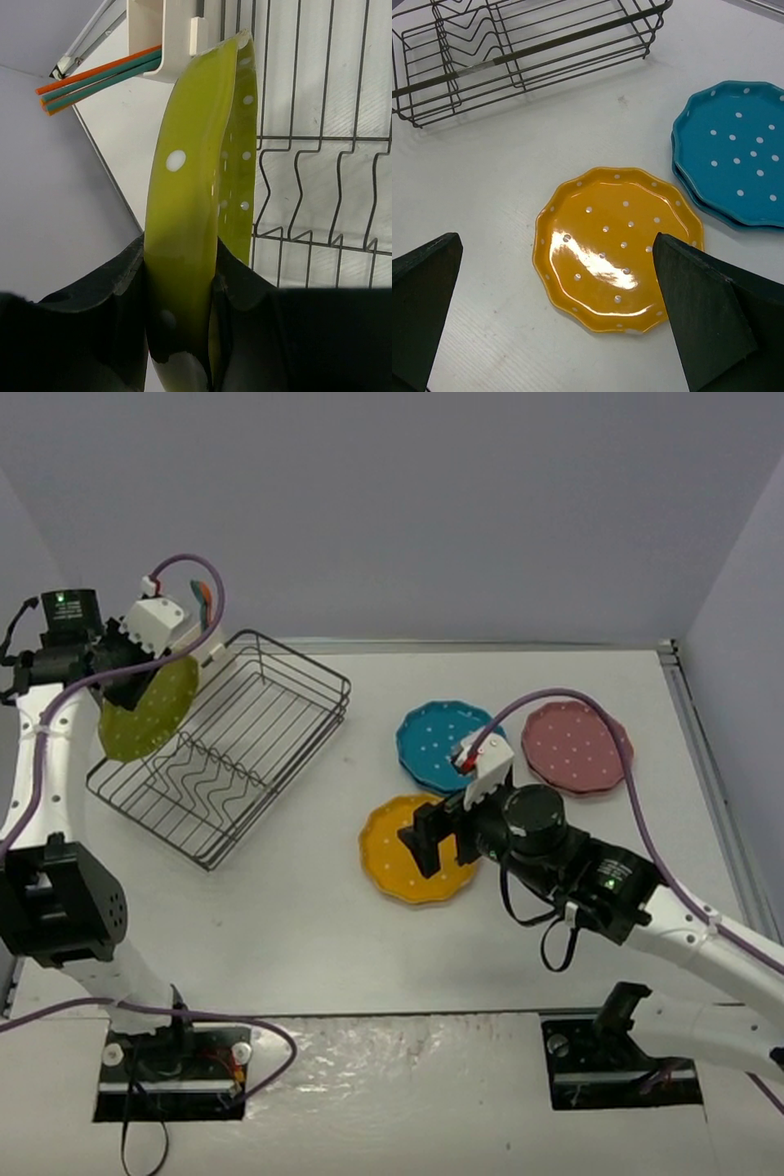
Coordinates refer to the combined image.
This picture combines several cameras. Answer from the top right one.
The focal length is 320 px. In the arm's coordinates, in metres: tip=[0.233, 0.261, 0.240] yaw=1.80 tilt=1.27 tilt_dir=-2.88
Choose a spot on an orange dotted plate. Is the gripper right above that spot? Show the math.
Orange dotted plate: pixel (619, 245)
Where the gripper would land: (580, 295)
Error right in the picture ≈ 0.047 m
Error up in the picture ≈ 0.055 m
Picture right, in the arm's axes = (cos(yaw), sin(yaw)) = (cos(1.80), sin(1.80)) = (-0.227, 0.974)
Picture up, in the arm's axes = (-sin(yaw), cos(yaw)) = (-0.974, -0.227)
Move = error right × picture right + error up × picture up = 0.047 × (-0.227, 0.974) + 0.055 × (-0.974, -0.227) = (-0.064, 0.033) m
Target = tip + move = (0.233, 0.261) + (-0.064, 0.033) = (0.169, 0.294) m
Distance to move = √((-0.064)² + 0.033²) = 0.072 m
Lined up (within 0.02 m)? 0.072 ≥ 0.02, so no
